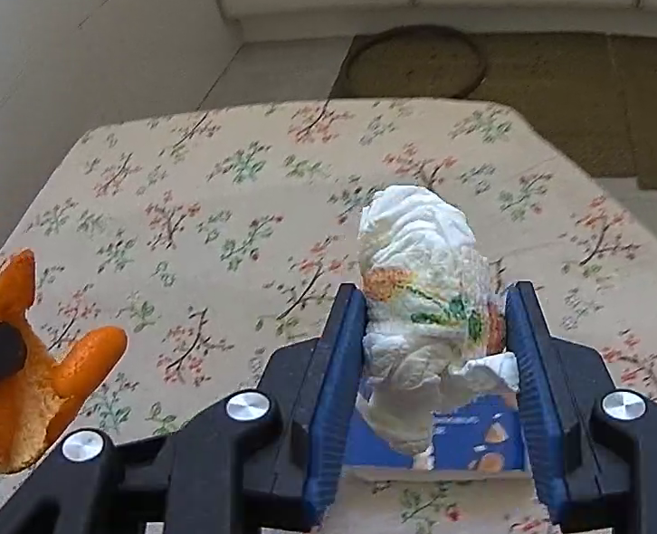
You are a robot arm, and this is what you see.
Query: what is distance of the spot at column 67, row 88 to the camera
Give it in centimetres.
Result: 70.4 centimetres
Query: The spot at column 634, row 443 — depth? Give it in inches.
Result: 2.6 inches
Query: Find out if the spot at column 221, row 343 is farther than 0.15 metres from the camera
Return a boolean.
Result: True
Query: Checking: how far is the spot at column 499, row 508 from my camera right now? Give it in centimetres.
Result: 26.2 centimetres
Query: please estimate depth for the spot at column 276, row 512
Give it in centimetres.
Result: 7.3 centimetres
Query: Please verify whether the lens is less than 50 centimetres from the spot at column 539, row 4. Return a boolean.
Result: False
